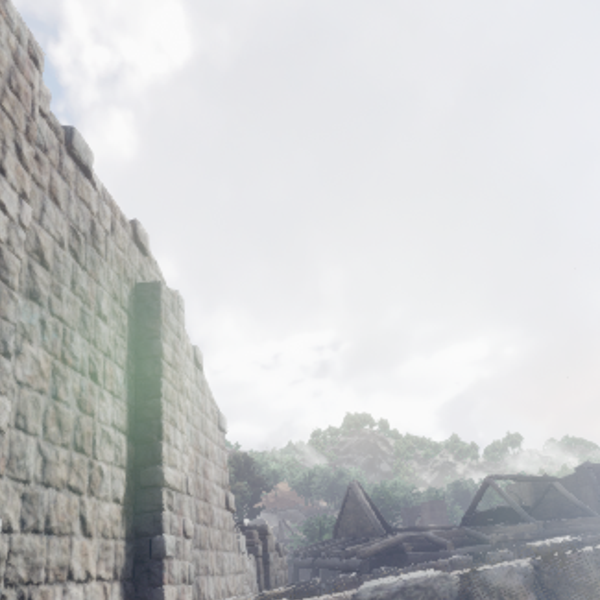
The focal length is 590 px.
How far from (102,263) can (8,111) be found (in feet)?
9.70

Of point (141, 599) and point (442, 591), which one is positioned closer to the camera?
point (442, 591)

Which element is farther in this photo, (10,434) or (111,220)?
(111,220)

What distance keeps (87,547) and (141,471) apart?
1.74 metres

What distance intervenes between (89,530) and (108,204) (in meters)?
4.72

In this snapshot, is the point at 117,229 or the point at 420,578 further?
the point at 117,229

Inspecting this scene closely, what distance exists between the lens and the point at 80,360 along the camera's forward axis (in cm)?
771

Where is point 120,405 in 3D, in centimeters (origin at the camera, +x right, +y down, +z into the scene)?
(-245, 153, 876)

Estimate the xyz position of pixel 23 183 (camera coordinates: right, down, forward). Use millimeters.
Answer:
(-2640, -1110, 6332)

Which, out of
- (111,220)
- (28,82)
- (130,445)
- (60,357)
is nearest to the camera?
(28,82)

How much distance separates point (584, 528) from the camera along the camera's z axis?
3119cm

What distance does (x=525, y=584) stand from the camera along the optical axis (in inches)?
138

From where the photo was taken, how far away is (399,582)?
11.8 ft

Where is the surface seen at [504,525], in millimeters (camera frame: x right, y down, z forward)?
(12245, 13415, 32934)

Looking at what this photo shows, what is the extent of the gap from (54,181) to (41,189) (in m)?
0.40

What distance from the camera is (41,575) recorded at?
6.20 metres

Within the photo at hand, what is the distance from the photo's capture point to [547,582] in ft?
11.5

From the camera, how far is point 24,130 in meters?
6.53

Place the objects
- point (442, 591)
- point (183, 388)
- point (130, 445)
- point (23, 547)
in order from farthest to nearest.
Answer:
point (183, 388)
point (130, 445)
point (23, 547)
point (442, 591)

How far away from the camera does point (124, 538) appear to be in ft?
26.8

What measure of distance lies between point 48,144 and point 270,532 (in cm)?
1325

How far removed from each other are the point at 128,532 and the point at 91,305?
3114mm

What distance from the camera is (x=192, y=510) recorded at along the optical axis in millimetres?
11457
